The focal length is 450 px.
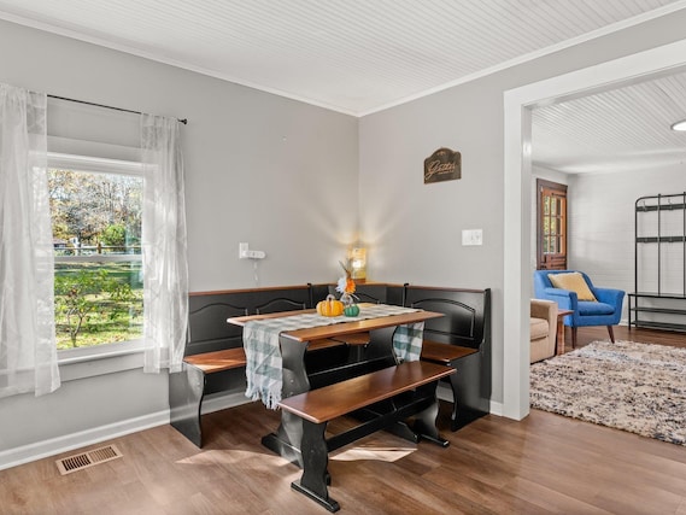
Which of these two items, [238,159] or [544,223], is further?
[544,223]

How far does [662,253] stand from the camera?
23.2 feet

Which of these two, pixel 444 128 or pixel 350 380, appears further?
pixel 444 128

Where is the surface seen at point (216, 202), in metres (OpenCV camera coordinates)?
(-1.00, -0.44, 3.53)

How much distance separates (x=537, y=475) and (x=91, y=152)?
3352mm

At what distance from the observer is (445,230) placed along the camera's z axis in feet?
12.6

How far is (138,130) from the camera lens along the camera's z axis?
3.14 metres

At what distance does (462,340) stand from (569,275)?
3.79m

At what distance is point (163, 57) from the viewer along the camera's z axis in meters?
3.24

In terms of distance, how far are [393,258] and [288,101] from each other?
174cm

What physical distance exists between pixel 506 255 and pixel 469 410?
46.5 inches

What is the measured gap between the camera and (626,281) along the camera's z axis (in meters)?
7.47

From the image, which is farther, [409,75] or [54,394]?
[409,75]

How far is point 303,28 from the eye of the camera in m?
2.82

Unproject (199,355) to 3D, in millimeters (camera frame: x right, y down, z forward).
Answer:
(-1046, 712, 3261)

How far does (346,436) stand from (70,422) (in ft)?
6.06

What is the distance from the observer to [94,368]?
297cm

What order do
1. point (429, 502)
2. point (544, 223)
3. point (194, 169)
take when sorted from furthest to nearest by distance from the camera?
point (544, 223) → point (194, 169) → point (429, 502)

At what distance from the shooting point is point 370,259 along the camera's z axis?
179 inches

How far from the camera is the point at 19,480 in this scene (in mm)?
2489

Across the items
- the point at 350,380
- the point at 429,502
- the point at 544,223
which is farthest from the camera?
the point at 544,223

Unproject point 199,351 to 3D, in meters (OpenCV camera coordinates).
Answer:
(-1.06, 0.70, 3.32)

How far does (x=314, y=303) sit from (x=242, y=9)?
243cm
